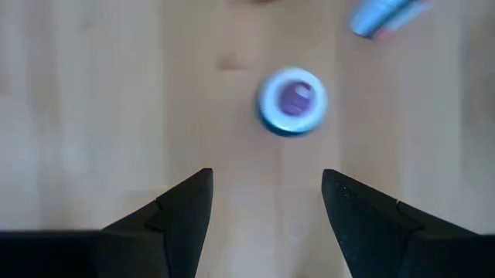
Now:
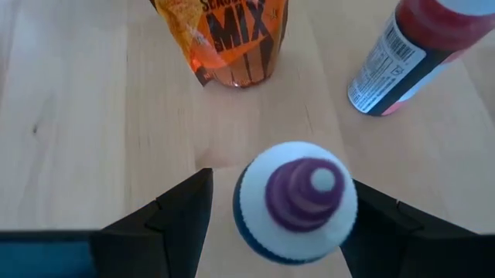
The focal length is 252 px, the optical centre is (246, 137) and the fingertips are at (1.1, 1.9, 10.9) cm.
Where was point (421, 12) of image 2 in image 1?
out of view
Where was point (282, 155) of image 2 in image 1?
[284, 75]
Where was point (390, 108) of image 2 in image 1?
[379, 32]
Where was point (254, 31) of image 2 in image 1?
out of view
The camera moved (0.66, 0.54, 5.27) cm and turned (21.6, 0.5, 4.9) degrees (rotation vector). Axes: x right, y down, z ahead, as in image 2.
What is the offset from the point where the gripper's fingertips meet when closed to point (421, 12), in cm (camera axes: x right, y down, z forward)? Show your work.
In image 1: out of view, so can't triangulate
Depth by eye ~ 9.4 cm
Right of the camera = (x - centre x) * depth / focal length = (421 - 246) * 9.4 / 252 = 6.5 cm
Down from the camera = (y - centre y) * depth / focal length = (12 - 137) * 9.4 / 252 = -4.7 cm
Offset = (right, down, depth) - fingertips = (6.5, -4.7, 9.4) - (1.1, 1.9, 10.9) = (5.4, -6.6, -1.5) cm
Between the fingers? no
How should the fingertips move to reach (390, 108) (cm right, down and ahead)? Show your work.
In image 1: (379, 32)
Lens distortion: small
Corrected for the turn = (379, 32) rotated by (-21.6, -0.5, -4.9) degrees = (360, 123)
Disparity in x = 360 - 390 = -30 px
Pixels from centre = 360 - 246 = 114 px
Depth = (focal length * move right - pixels from centre * move ahead) / disparity = (252 * 0.66 - 114 * 5.27) / (-30) = (166.32 - 600.78) / (-30) = -434.46 / (-30) = 14.5 cm
Right of the camera = (x - centre x) * depth / focal length = (390 - 246) * 14.5 / 252 = 8.3 cm
Down from the camera = (y - centre y) * depth / focal length = (108 - 137) * 14.5 / 252 = -1.7 cm
Offset = (right, down, depth) - fingertips = (8.3, -1.7, 14.5) - (1.1, 1.9, 10.9) = (7.2, -3.6, 3.6) cm
Between the fingers? no
